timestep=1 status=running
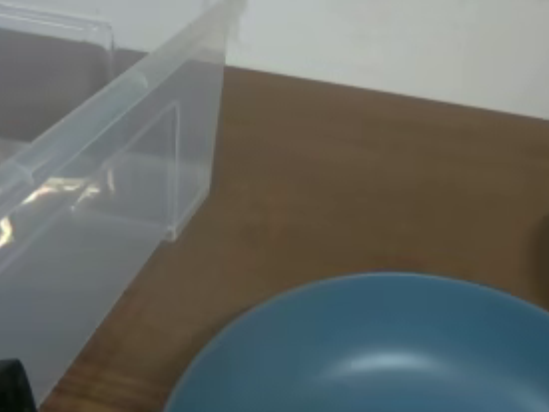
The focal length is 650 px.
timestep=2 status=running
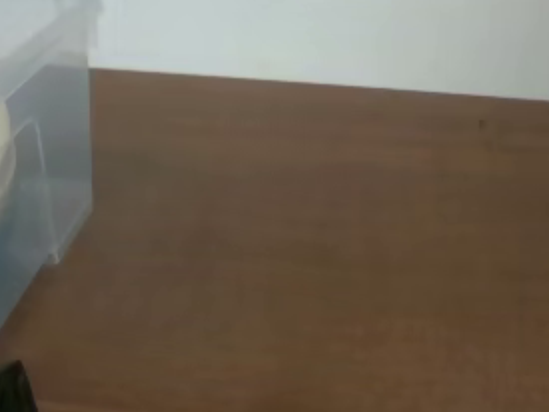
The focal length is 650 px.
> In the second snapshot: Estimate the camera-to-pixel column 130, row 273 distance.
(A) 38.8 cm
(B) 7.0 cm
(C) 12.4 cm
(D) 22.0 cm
A
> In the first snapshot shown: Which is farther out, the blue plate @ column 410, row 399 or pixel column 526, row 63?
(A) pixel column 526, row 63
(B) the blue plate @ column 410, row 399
A
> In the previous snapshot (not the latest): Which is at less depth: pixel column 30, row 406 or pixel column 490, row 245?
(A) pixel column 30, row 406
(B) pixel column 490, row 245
A
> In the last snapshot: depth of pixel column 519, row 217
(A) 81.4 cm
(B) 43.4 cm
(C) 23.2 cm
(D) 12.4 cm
B
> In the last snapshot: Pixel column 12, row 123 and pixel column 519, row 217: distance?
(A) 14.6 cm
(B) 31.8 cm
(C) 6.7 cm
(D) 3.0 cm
B
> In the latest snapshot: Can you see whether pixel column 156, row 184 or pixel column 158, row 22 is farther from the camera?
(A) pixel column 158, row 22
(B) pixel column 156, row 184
A
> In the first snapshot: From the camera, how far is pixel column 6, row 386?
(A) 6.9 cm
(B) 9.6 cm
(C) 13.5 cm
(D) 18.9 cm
B
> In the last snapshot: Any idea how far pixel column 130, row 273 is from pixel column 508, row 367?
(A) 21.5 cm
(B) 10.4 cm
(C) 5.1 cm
A
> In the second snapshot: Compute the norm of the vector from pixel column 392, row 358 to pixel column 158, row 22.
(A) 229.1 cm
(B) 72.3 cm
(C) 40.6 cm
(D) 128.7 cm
C
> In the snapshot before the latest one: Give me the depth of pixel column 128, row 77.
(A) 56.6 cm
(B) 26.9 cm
B
